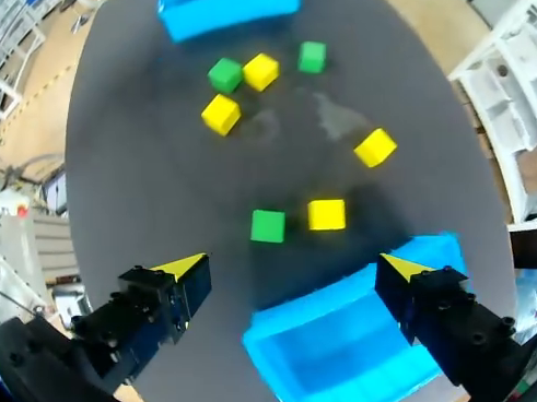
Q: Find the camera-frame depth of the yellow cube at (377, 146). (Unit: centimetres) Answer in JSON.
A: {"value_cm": 24.7}
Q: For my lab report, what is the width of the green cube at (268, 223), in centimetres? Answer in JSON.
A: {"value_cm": 3.1}
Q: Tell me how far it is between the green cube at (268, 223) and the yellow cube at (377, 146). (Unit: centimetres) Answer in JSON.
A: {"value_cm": 14.3}
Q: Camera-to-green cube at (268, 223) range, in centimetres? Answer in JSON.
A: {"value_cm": 21.6}
